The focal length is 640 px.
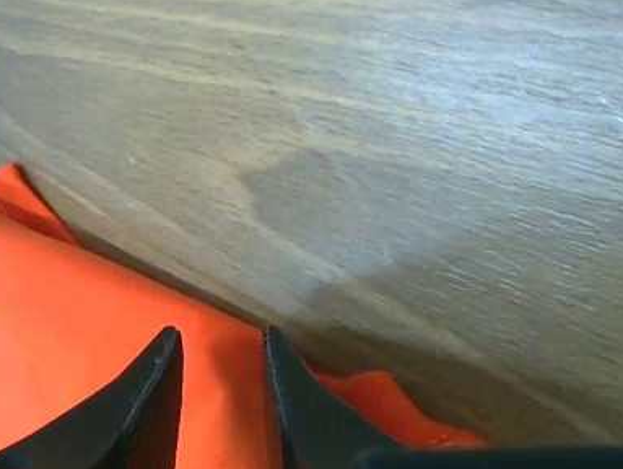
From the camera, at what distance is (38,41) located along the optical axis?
0.217m

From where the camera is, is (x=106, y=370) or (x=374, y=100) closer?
(x=374, y=100)

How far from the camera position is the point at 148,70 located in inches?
7.14

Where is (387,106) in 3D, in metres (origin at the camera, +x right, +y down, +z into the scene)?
(0.016, -0.026, 0.136)

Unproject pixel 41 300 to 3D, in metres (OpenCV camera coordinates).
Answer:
(-0.091, 0.022, 0.206)

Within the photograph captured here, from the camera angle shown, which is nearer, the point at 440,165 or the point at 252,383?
the point at 440,165

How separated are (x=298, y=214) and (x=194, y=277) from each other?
4.3 centimetres

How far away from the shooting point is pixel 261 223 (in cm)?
16.1

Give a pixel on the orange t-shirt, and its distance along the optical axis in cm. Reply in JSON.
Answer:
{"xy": [46, 334], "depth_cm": 20.7}

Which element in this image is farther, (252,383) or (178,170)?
(178,170)

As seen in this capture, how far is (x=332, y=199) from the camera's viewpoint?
0.482ft

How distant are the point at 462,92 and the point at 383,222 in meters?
0.031

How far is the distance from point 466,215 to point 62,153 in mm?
148

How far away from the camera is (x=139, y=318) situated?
0.182 meters

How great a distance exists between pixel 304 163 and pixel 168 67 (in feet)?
0.180

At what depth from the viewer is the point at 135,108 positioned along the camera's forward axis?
187mm

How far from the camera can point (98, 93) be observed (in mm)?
198

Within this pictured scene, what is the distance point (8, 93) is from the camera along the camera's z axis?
234 mm
